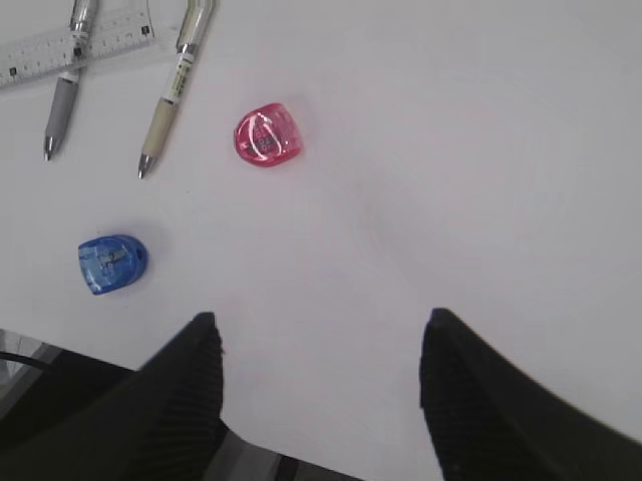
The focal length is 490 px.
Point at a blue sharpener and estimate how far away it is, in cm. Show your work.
Position in the image: (113, 263)
Edges: (106, 237), (122, 286)
Span in pixels = √((122 - 106)² + (286 - 237)²) = 52 px
Actual span ≈ 3.4 cm
Depth = focal length × actual span / span in pixels = 490 × 3.4 / 52 = 32.0 cm
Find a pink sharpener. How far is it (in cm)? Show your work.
Position in the image: (268, 135)
Edges: (236, 151), (295, 124)
Span in pixels = √((295 - 236)² + (151 - 124)²) = 65 px
Actual span ≈ 4.3 cm
Depth = focal length × actual span / span in pixels = 490 × 4.3 / 65 = 32.4 cm
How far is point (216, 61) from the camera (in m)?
0.33
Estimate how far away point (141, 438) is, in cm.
7.1
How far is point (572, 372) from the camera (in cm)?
32.7
